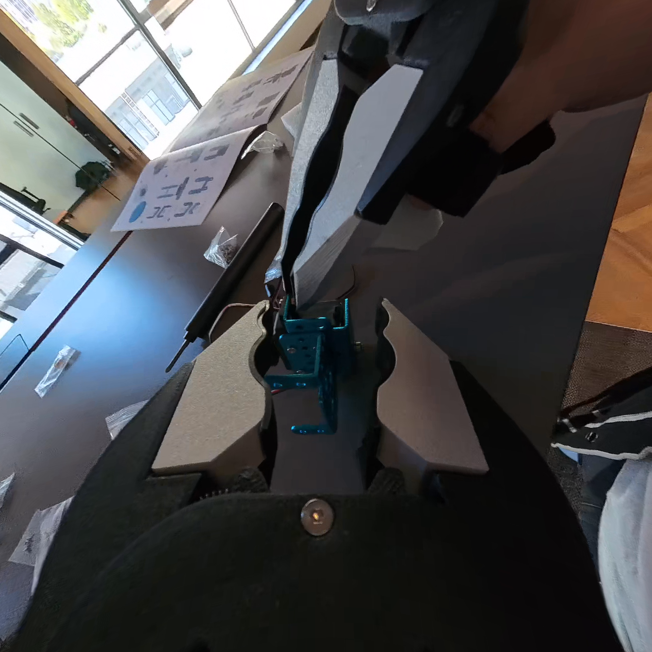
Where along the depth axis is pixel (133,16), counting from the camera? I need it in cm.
263
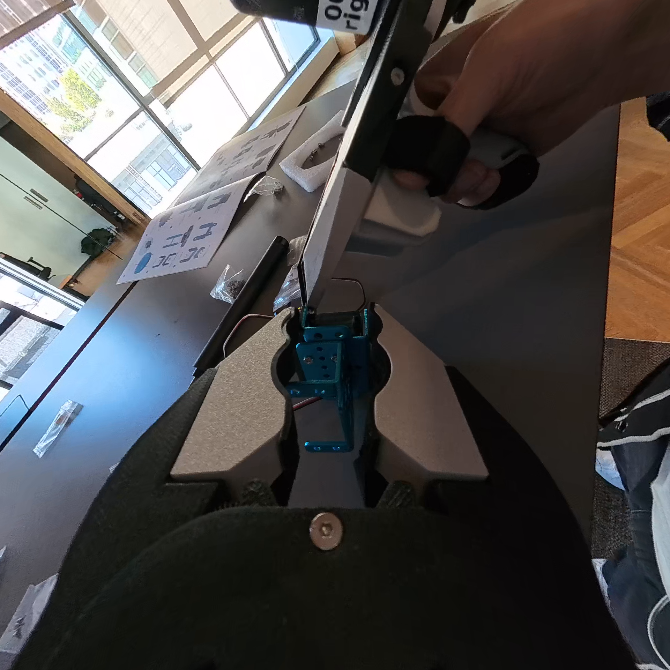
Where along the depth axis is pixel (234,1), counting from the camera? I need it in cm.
15
